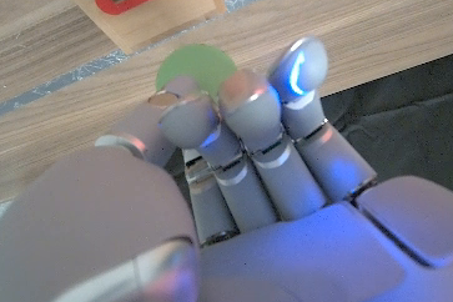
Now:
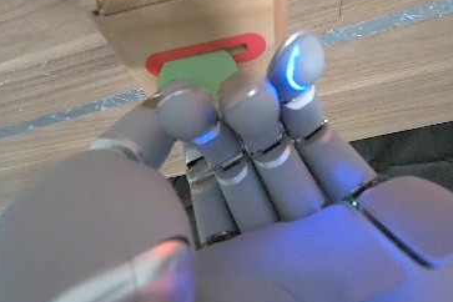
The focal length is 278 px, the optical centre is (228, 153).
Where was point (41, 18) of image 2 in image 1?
out of view
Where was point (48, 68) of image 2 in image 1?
[21, 39]
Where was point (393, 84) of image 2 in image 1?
[347, 29]
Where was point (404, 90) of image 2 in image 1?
[360, 35]
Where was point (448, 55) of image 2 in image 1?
out of view
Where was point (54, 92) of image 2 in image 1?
[31, 65]
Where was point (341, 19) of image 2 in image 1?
out of view
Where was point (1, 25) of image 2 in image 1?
out of view
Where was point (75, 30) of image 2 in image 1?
out of view
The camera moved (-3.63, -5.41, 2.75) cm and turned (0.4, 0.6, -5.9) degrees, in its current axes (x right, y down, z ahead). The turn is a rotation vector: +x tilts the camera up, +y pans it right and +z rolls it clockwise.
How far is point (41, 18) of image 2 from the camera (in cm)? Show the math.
In image 1: out of view, so can't triangulate
Depth by eye ≈ 21.1 cm
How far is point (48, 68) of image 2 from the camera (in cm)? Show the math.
In image 1: (21, 39)
Lens distortion: small, but non-square pixels can throw off triangulation
Depth by eye ≈ 25.3 cm
